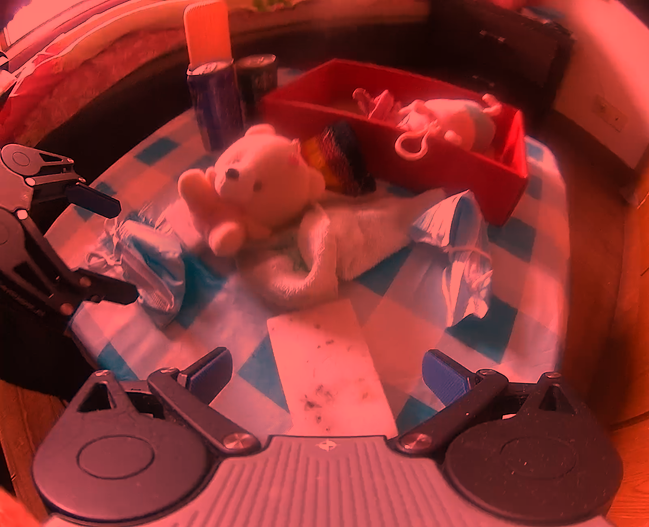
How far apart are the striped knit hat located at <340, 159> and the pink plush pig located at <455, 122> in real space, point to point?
approx 4.5 inches

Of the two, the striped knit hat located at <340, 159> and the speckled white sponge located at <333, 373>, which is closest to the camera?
The speckled white sponge.

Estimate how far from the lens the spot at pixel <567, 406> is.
Depth: 2.3 inches.

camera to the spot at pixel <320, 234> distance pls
It's roughly 7.8 inches from the lens.

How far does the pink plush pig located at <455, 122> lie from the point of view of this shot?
Somewhere near 9.2 inches.

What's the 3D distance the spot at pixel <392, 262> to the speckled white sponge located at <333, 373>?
About 4.3 inches apart.

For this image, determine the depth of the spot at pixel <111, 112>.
I'd estimate 15.7 inches.

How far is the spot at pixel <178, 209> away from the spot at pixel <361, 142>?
It's about 7.3 inches.

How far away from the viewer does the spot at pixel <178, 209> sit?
Approximately 9.9 inches.

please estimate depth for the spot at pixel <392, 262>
It's about 9.7 inches away.

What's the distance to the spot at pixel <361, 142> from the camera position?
10.6 inches from the camera.

